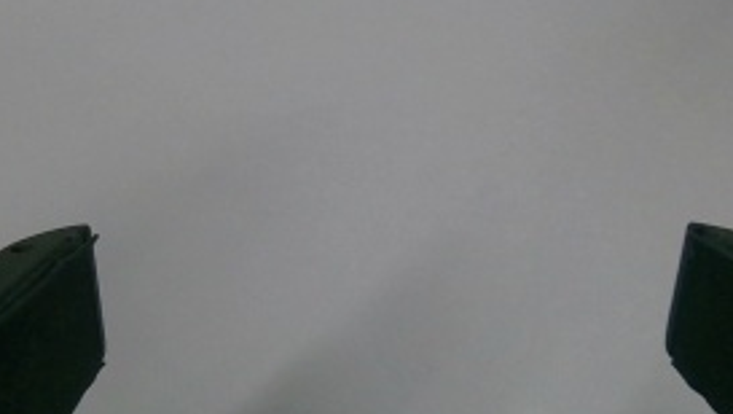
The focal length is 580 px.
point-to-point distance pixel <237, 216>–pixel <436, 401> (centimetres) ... 8
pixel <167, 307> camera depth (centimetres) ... 16
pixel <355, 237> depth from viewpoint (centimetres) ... 18
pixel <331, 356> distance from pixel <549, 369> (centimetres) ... 6
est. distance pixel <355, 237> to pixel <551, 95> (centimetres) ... 10
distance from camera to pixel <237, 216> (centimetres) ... 18
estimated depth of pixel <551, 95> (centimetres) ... 23
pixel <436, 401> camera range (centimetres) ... 15
